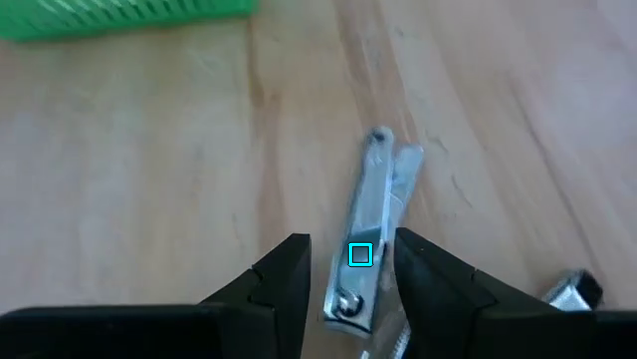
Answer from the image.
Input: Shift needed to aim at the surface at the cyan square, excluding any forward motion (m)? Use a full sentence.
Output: To center the surface at the cyan square on the tool axis, the gripper moves 0.004 m right and 0.007 m down.
